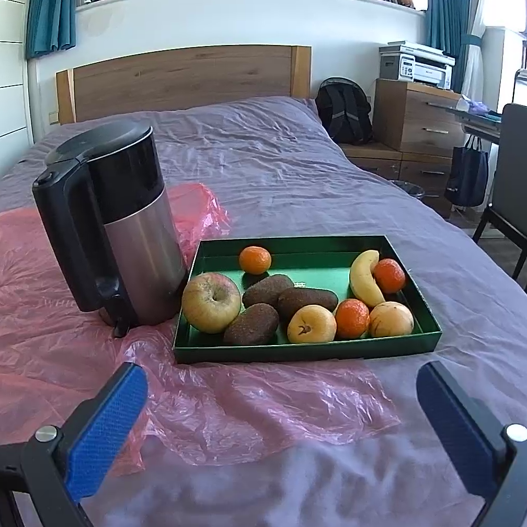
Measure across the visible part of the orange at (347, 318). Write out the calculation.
Actual size ~ 3.8 cm
Edges: (335, 318), (369, 318)
Apparent size = 369 - 335 = 34 px
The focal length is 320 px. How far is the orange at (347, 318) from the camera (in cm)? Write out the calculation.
Distance = focal length * actual size / apparent size = 320 * 3.8 / 34 = 35.8 cm
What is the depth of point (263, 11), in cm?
143.0
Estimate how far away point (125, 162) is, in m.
0.276
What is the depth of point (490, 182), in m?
1.578
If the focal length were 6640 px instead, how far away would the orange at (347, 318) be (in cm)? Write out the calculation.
Distance = focal length * actual size / apparent size = 6640 * 3.8 / 34 = 742.1 cm
